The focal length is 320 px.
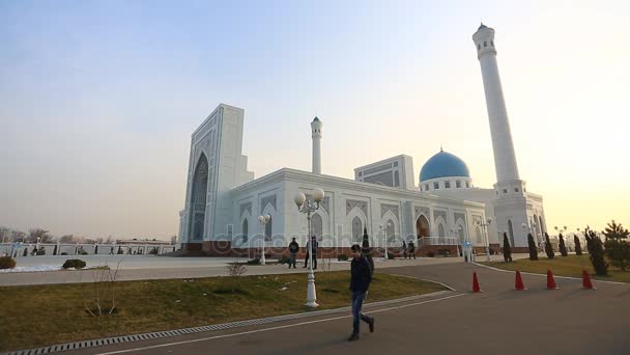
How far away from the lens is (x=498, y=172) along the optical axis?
40.4 metres

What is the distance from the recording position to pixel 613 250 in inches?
730

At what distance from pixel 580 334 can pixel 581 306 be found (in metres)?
3.74

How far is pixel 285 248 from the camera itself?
24859 millimetres

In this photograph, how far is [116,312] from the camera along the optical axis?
23.0 ft

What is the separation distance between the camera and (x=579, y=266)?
2203cm

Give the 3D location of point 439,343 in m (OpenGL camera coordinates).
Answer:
(2.00, -2.65, -5.07)

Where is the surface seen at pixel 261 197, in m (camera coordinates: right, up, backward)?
(-4.91, -1.86, -29.14)

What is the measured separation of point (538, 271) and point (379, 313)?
1561cm

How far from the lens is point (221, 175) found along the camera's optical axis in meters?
34.1

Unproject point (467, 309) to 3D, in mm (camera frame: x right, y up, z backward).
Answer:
(3901, -3372, -8078)

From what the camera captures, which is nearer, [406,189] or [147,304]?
[147,304]

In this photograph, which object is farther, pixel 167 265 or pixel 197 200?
pixel 197 200

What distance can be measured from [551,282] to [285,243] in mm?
17244

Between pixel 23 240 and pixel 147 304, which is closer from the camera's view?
pixel 147 304

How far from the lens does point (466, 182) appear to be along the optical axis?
52.0 meters

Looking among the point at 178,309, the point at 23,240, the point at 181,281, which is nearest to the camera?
the point at 178,309

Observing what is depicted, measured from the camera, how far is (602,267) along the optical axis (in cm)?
1661

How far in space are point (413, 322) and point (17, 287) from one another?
32.6 ft

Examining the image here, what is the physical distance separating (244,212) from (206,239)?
5.18 m

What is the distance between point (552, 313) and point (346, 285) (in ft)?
20.3

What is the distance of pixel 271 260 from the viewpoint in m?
24.1

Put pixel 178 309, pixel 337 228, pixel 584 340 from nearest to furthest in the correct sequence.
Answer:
pixel 584 340 < pixel 178 309 < pixel 337 228
